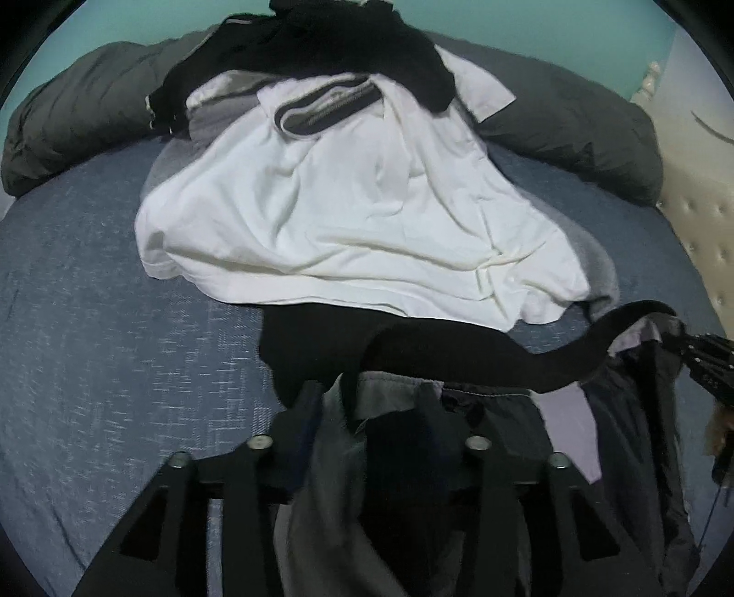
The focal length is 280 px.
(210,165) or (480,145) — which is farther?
(480,145)

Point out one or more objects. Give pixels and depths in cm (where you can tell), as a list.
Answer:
- cream tufted headboard [693, 175]
- wide black waistband [482, 356]: 16.2 cm
- white shirt [349, 216]: 21.0 cm

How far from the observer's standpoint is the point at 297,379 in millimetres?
159

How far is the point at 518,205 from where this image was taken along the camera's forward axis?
0.925 ft

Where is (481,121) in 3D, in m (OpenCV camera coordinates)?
(0.198, -0.328, 0.379)

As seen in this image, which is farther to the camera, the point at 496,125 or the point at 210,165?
the point at 496,125

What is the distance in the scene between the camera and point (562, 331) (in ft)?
0.761

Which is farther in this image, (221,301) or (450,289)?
(450,289)

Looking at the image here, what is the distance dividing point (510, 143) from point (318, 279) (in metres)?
0.484

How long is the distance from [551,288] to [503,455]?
0.225 metres

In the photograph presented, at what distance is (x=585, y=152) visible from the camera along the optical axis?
405 millimetres

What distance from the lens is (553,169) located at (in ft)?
1.474

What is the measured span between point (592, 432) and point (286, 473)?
23.8 cm

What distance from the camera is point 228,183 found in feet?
0.545

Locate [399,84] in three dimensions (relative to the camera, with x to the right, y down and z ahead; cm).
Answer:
(3.2, -23.0, 21.8)

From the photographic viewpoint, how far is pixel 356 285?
0.184 m

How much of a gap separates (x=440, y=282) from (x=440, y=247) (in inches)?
1.71

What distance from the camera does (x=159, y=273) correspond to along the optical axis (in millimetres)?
188
